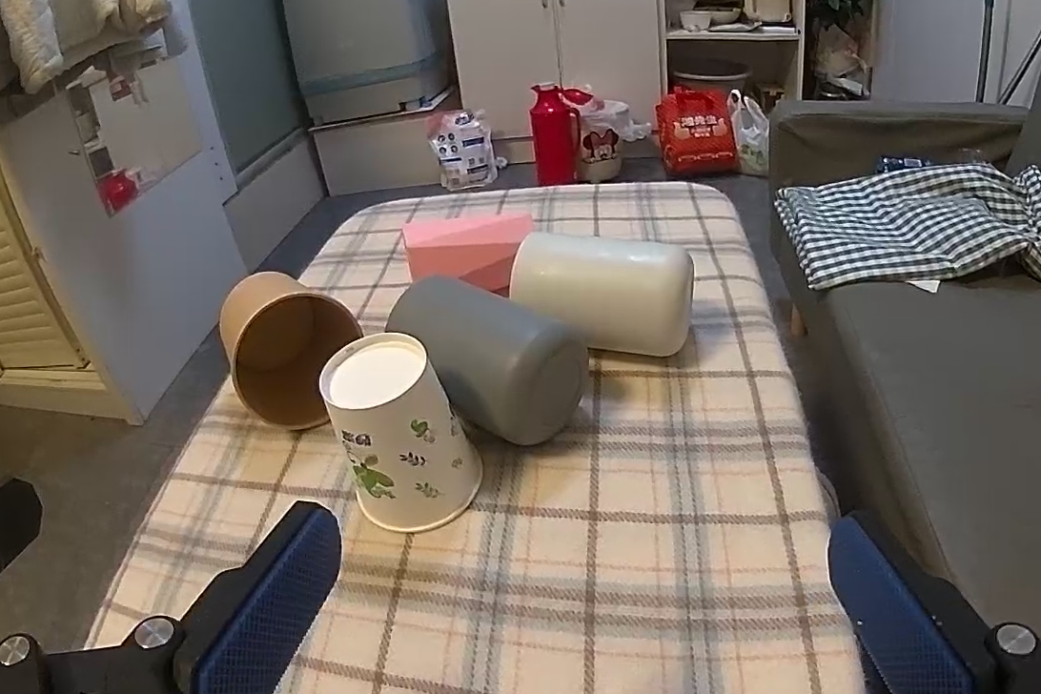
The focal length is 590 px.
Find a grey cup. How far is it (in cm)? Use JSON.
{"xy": [493, 358], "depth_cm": 29.2}
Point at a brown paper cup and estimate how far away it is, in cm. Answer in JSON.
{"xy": [288, 349], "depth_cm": 39.0}
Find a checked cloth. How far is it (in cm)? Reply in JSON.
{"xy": [931, 220], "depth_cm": 81.5}
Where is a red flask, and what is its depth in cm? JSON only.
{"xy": [555, 134], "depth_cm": 166.3}
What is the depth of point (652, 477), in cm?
30.0
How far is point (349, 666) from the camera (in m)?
0.222
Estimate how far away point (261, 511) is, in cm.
29.3
